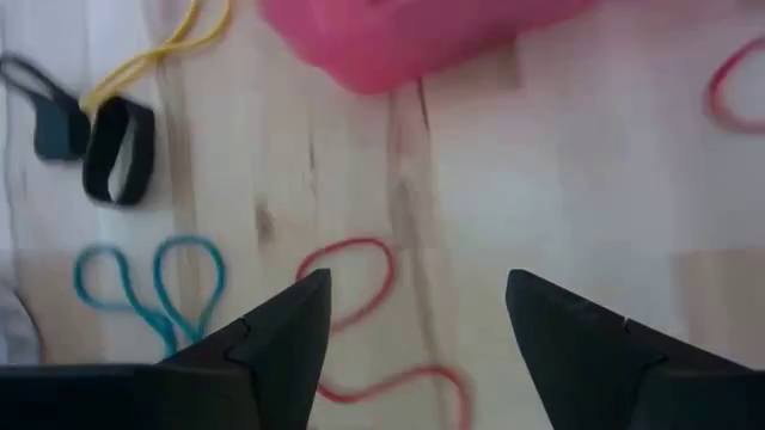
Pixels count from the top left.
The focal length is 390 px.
Q: To find the black strip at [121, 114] in a copy of this photo rotated 180 degrees, should you look on the right or left?
(1) right
(2) left
A: (1) right
Q: If the black strip slid straight away from the gripper, which way would it move across this image, right or left?
(1) left
(2) right
A: (1) left
